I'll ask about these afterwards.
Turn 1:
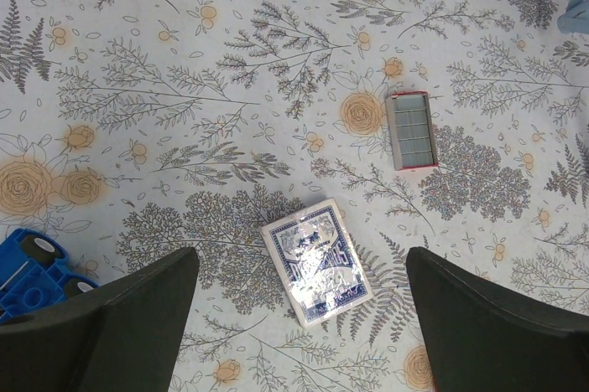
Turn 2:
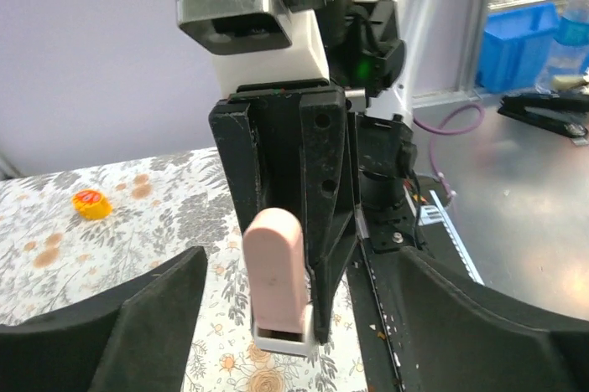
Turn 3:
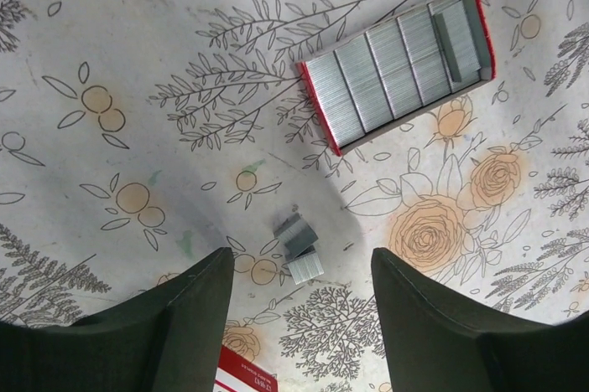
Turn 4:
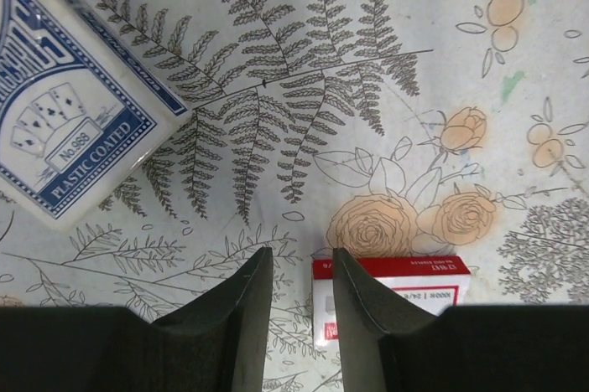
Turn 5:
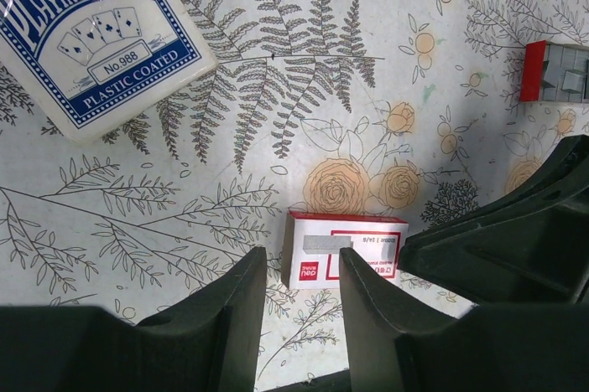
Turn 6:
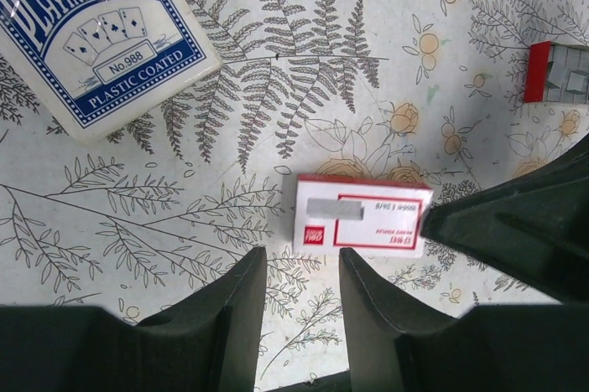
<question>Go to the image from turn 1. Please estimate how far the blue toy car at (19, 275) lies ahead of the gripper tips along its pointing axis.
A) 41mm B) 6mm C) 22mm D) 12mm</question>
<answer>A)</answer>
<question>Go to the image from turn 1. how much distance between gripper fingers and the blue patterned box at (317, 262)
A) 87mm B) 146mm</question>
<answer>B)</answer>
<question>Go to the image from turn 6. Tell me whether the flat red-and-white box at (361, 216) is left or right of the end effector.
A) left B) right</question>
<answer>B)</answer>
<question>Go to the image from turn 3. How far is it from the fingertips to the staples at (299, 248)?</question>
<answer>6mm</answer>
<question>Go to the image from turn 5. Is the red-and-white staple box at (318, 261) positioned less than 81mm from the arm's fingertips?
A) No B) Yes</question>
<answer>B)</answer>
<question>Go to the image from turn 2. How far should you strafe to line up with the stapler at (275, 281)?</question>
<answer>left 12mm</answer>
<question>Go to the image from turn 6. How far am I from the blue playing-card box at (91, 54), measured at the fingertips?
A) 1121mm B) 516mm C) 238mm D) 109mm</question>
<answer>D)</answer>
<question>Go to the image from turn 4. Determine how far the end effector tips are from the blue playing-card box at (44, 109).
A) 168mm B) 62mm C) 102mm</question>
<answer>C)</answer>
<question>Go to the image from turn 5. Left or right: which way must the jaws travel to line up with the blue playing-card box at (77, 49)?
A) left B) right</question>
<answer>A)</answer>
